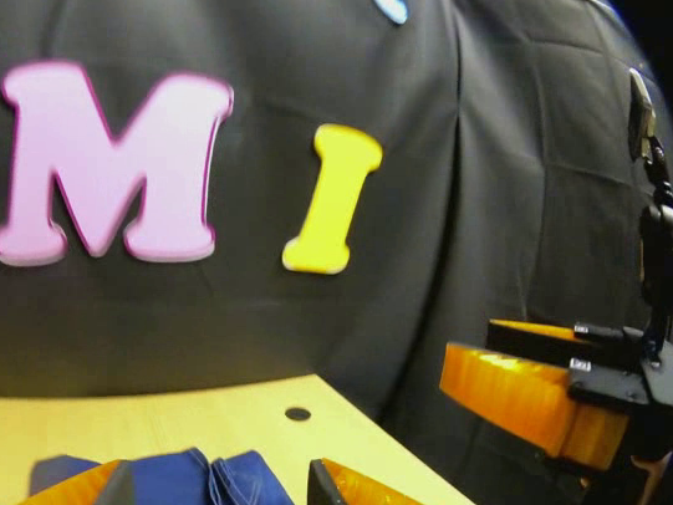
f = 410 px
(1) Who is nearer to the camera, point x=64, y=49 or point x=92, y=352?
Solution: point x=64, y=49
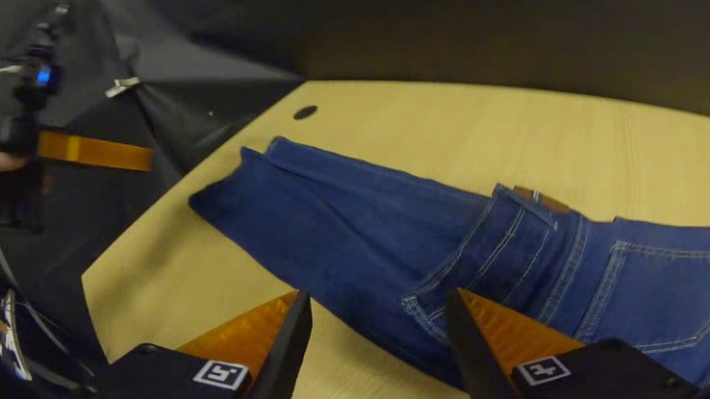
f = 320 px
(2) Who is nearer to the camera, point x=135, y=129 or point x=339, y=210?
Solution: point x=339, y=210
